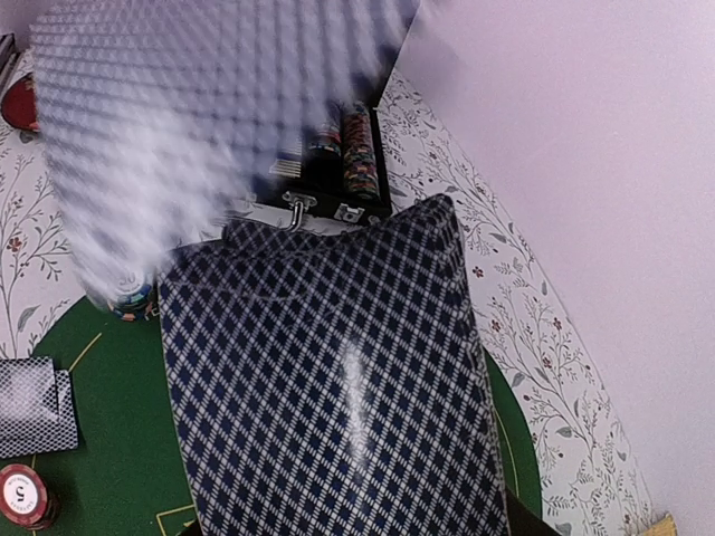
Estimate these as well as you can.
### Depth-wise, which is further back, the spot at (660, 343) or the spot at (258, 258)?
The spot at (660, 343).

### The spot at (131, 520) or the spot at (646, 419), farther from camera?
The spot at (646, 419).

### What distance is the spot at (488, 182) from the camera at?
0.592 m.

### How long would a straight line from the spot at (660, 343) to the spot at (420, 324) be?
0.495 m.

